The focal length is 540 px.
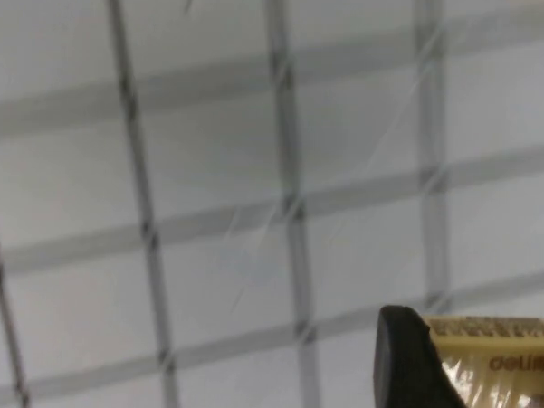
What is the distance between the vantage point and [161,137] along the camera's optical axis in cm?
17.9

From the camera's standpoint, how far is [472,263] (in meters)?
0.20

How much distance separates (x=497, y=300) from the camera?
0.20 m

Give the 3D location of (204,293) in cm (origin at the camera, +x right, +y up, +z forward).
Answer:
(-2.3, -3.1, 18.7)

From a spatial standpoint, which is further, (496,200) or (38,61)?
(496,200)

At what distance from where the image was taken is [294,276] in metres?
0.19

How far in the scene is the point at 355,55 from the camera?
18.0 centimetres

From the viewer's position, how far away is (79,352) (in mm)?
185

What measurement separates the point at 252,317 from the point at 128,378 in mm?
47

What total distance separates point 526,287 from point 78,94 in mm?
167

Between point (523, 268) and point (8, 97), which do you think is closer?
point (8, 97)

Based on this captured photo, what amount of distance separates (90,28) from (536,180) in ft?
0.51

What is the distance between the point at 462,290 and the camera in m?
0.20

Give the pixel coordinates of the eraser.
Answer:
[500,369]

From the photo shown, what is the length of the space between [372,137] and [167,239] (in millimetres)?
77

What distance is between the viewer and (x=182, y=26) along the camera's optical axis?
0.17 meters

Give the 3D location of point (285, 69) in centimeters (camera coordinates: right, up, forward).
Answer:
(0.4, 4.4, 17.9)
